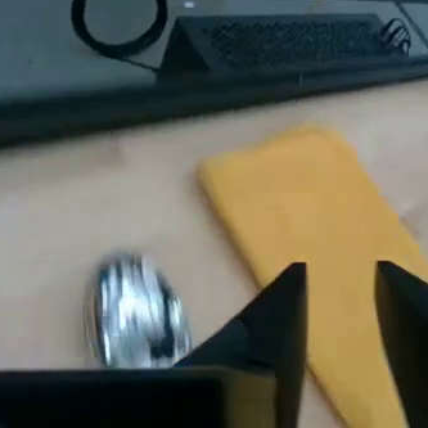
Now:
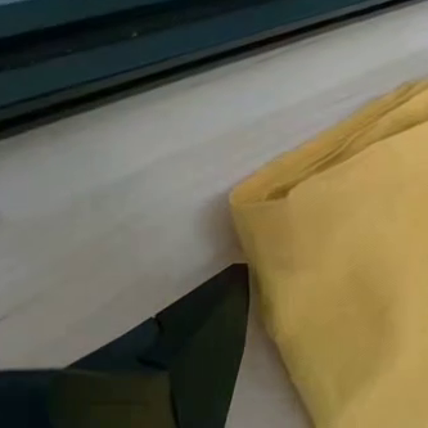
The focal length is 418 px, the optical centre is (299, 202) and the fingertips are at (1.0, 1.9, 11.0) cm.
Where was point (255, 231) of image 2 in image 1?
[218, 177]
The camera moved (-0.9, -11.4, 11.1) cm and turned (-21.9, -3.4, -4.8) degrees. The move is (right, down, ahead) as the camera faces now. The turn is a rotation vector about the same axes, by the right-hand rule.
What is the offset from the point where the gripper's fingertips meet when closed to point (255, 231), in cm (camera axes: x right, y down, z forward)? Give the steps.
Match in image 1: (218, 177)
Lens distortion: small
Corrected for the turn = (218, 177) rotated by (21.9, 3.4, 4.8) degrees = (246, -1)
Shift in y = -1 - 231 = -232 px
Pixels from centre = -1 - 202 = -203 px
Depth = (focal length * move down - pixels from centre * move ahead) / shift = (418 * (-11.4) - (-203) * 11.1) / (-232) = (-4765.2 - (-2253.3)) / (-232) = -2511.9 / (-232) = 10.8 cm
Right of the camera = (x - centre x) * depth / focal length = (255 - 299) * 10.8 / 418 = -1.1 cm
Down from the camera = (y - centre y) * depth / focal length = (231 - 202) * 10.8 / 418 = 0.7 cm
From the fingertips = (right, down, depth) - fingertips = (-1.1, 0.7, 10.8) - (1.0, 1.9, 11.0) = (-2.1, -1.2, -0.2) cm
Between the fingers? maybe
